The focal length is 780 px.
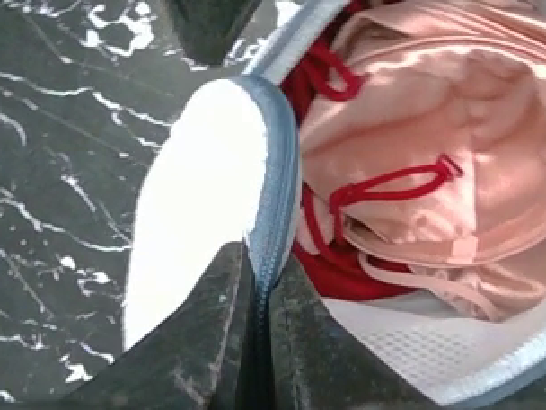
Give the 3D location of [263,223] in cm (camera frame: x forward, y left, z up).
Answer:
(14.3, 0.2, -0.3)

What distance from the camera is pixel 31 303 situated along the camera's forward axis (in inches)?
17.52

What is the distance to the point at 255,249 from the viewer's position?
135 mm

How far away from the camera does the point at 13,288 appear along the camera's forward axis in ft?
1.470

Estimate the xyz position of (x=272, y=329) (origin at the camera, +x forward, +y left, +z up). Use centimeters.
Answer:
(9.8, 0.0, -1.5)

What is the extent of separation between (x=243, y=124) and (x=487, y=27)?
0.105 m

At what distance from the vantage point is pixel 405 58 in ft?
0.776

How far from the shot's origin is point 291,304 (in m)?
0.107

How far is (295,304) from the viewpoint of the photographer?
0.107 m

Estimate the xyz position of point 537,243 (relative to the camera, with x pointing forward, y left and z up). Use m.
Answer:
(0.253, -0.086, -0.012)

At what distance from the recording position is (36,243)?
0.441 metres

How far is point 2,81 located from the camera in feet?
1.441

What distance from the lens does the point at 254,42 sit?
39.4 centimetres

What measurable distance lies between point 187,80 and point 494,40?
207 mm
